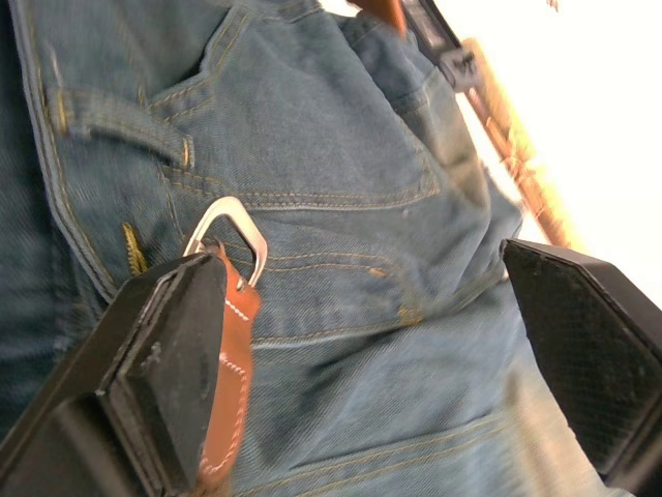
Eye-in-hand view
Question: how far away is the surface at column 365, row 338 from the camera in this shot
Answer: It's about 18.4 centimetres away.

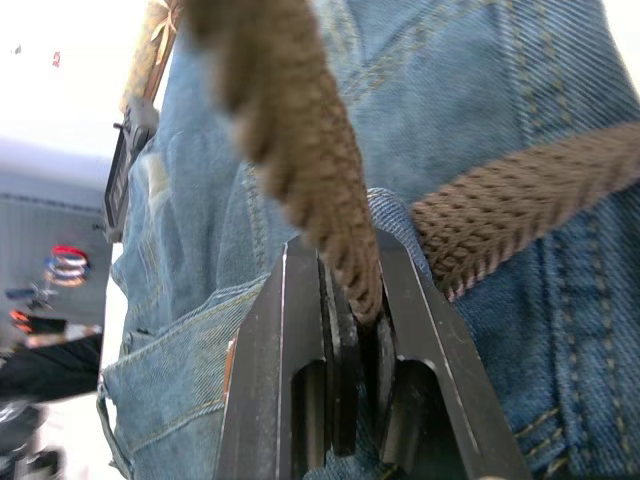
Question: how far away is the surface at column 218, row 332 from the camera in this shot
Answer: It's about 14.2 centimetres away.

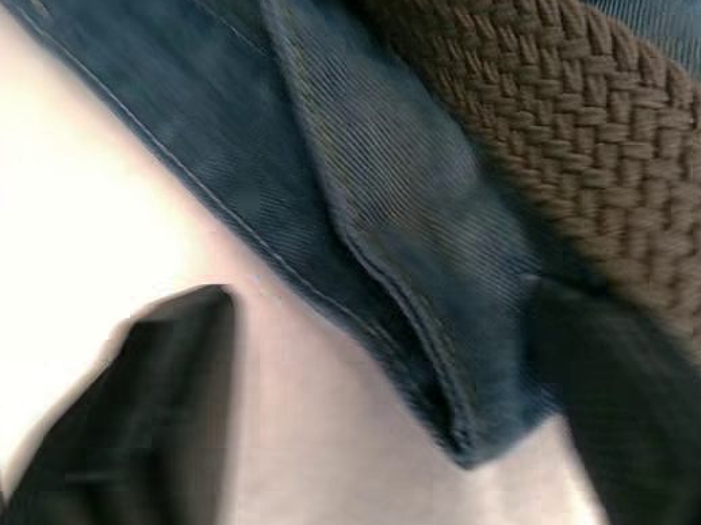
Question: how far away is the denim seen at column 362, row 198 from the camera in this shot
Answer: It's about 10.7 centimetres away.

